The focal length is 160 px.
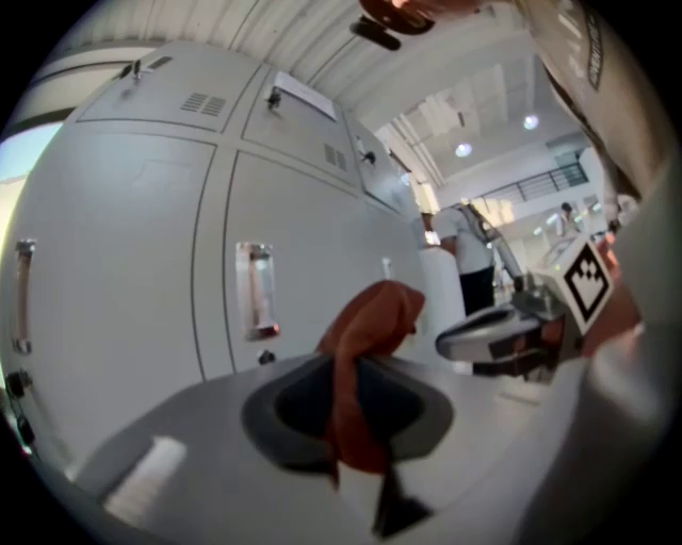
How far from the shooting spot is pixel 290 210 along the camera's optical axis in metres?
0.219

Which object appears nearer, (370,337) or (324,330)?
(370,337)

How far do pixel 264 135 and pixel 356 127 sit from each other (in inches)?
17.98

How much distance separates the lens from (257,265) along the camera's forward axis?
0.565 ft

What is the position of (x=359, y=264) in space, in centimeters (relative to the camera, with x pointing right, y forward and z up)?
(3.1, 30.2, 1.6)

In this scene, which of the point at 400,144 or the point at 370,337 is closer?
the point at 370,337

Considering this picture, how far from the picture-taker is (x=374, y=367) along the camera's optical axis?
0.078 meters

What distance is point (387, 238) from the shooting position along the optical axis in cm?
40.9

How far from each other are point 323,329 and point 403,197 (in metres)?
0.622

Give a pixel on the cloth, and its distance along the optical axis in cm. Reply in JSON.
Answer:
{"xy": [367, 330], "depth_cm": 10.0}

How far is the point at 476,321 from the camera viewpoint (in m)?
0.160

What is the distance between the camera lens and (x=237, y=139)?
0.172 meters

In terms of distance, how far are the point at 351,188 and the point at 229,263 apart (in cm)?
30.3

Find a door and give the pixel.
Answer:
(128, 266)

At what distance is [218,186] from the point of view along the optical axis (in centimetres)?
15.1

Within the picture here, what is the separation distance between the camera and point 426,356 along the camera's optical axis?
44.6cm

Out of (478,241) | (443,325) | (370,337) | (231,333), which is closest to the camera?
(370,337)

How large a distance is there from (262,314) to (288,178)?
0.208m

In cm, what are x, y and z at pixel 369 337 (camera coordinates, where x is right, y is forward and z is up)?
(1.7, 9.9, -4.2)

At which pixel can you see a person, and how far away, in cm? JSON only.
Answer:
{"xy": [469, 256], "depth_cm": 106.2}
